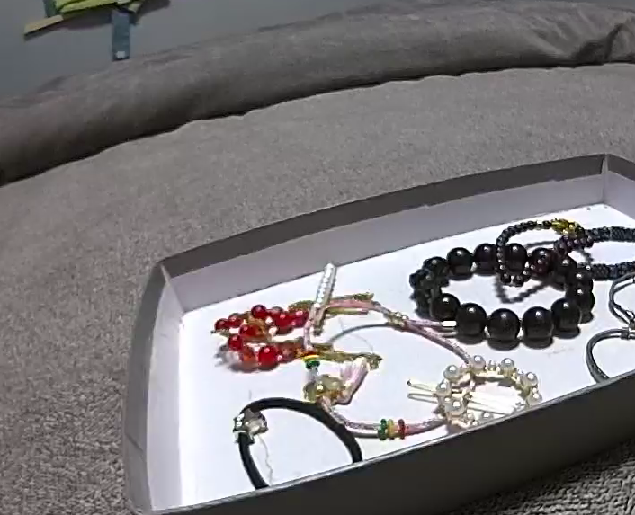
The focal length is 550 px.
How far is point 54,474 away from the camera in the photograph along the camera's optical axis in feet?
0.672

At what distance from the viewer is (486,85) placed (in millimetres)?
769

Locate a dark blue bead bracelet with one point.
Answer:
(625,250)

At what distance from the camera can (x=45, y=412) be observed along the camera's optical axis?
24.6 centimetres

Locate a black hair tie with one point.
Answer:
(301, 443)

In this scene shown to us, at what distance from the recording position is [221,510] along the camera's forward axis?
13.1 centimetres

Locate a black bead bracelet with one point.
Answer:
[504, 317]

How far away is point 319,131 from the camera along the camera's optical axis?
649mm

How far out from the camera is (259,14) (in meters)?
2.149

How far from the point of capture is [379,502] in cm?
14.1

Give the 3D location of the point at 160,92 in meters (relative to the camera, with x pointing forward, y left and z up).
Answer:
(0.809, 0.239, 0.262)

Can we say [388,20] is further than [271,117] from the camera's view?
Yes

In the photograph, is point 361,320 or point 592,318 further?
point 361,320

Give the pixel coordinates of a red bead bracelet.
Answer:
(261,335)

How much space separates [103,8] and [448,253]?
2176 millimetres

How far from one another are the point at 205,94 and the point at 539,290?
67.9 centimetres

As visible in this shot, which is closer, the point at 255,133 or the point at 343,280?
the point at 343,280

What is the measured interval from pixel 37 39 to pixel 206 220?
2033 millimetres

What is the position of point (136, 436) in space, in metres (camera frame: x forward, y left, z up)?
(0.175, 0.063, -0.058)

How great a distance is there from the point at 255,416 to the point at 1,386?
0.567 ft

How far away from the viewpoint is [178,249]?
15.67 inches
